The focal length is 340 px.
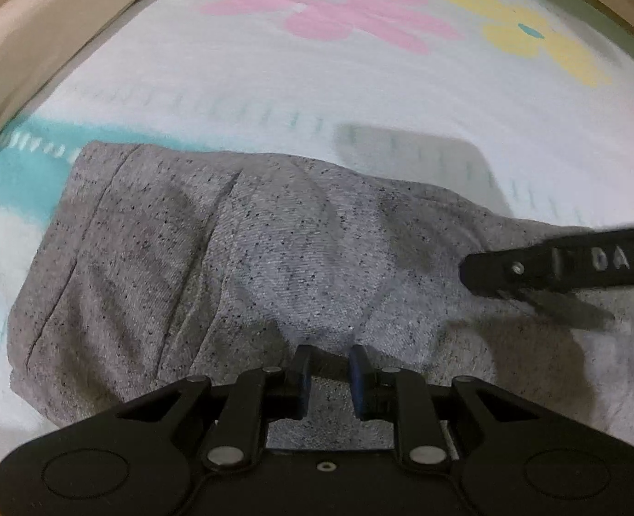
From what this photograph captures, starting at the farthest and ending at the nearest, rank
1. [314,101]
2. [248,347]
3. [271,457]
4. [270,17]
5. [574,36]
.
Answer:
[574,36], [270,17], [314,101], [248,347], [271,457]

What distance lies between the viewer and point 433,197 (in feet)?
0.587

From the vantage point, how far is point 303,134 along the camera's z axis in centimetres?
22.3

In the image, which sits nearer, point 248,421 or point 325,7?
point 248,421

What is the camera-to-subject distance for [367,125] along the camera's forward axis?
23.2cm

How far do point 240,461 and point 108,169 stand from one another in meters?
0.165

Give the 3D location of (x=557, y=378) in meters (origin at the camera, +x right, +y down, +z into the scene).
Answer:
(0.130, 0.062, 0.147)

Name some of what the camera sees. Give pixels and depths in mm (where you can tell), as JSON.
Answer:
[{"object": "pale bedspread", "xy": [279, 94], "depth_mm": 241}, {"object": "beige bolster", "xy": [17, 76]}, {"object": "pants", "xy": [242, 260], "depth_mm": 149}]

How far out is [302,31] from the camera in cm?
28.8

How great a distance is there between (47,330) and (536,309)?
0.247 metres

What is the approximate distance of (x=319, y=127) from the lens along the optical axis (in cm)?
22.7

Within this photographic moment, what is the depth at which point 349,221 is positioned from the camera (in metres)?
0.162

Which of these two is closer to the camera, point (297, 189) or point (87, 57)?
point (297, 189)

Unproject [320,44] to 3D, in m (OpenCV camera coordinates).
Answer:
(0.002, -0.198, 0.278)

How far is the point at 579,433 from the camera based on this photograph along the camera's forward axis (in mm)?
54

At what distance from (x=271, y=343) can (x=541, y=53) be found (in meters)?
0.503

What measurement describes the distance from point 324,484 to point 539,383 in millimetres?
150

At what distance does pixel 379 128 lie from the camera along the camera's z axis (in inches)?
9.13
